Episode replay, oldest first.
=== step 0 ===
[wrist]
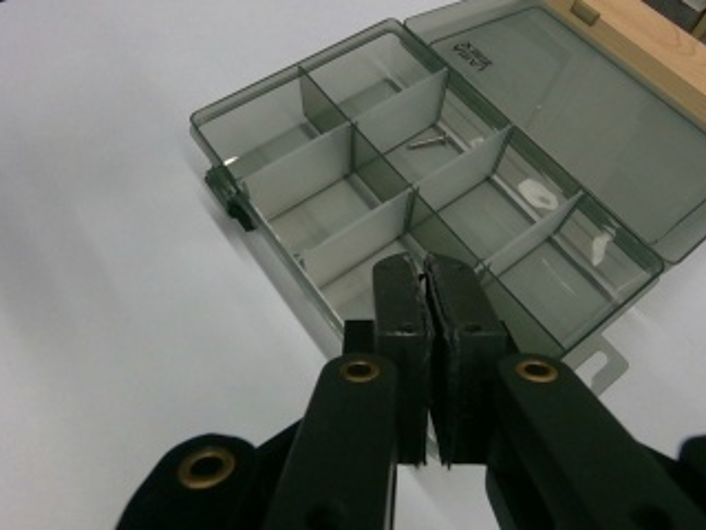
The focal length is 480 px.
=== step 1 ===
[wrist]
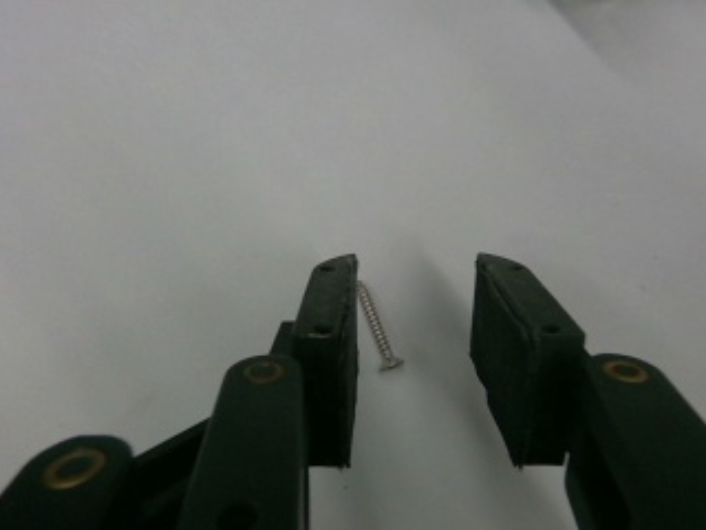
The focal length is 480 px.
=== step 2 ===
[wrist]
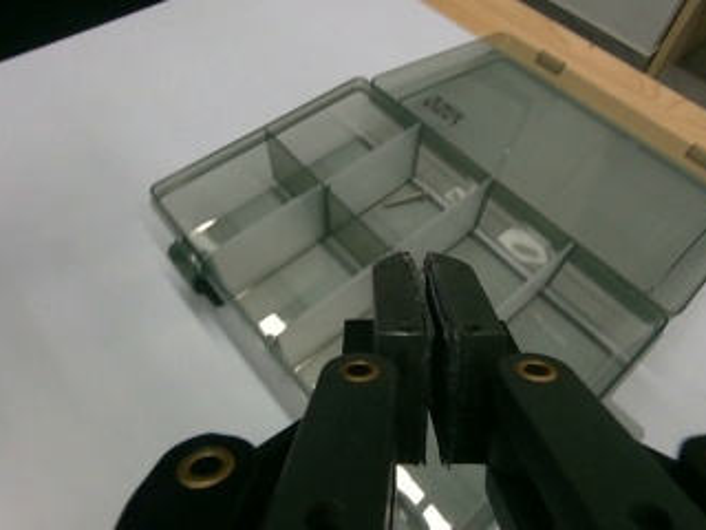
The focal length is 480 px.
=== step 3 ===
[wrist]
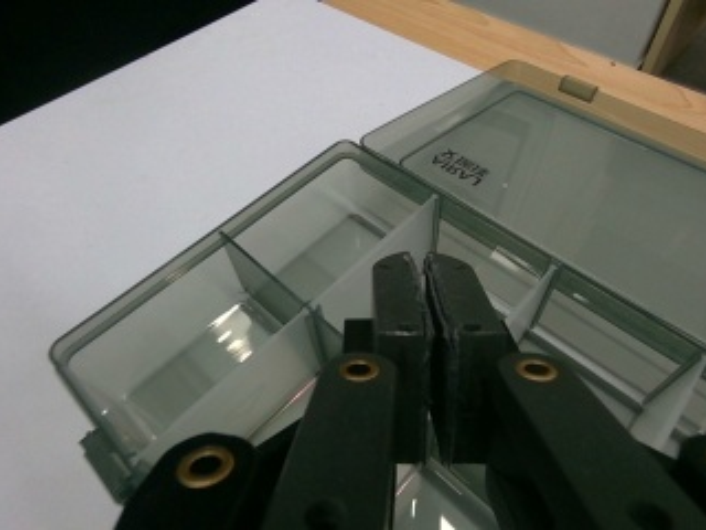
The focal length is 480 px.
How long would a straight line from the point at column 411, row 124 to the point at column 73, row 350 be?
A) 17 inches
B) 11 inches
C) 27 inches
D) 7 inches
D)
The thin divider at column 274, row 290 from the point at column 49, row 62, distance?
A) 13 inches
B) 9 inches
A)
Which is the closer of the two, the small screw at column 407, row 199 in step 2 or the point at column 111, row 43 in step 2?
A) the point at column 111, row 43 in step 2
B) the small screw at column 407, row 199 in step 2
B)
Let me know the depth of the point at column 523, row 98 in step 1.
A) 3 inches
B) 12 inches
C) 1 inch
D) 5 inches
D)
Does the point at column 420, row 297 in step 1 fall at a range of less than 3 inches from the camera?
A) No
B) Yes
A)
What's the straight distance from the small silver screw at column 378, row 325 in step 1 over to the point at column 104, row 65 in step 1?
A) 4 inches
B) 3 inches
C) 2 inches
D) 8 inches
A)
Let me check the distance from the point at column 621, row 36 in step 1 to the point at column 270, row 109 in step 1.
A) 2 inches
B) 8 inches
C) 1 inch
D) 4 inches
D)
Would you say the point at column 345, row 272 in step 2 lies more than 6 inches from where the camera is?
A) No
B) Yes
B)
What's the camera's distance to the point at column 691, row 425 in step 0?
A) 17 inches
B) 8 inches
B)
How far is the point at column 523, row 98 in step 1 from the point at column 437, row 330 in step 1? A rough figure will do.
3 inches.
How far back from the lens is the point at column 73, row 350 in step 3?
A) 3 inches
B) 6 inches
B)
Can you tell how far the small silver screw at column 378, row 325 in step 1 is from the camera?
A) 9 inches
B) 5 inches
B)
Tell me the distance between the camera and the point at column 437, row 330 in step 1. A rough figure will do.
5 inches.
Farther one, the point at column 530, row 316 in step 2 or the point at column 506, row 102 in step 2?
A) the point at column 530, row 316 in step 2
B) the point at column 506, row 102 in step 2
B)
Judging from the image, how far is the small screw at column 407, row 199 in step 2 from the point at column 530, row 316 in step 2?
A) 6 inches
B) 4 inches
B)
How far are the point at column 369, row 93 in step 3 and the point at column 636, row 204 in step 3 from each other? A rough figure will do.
6 inches.
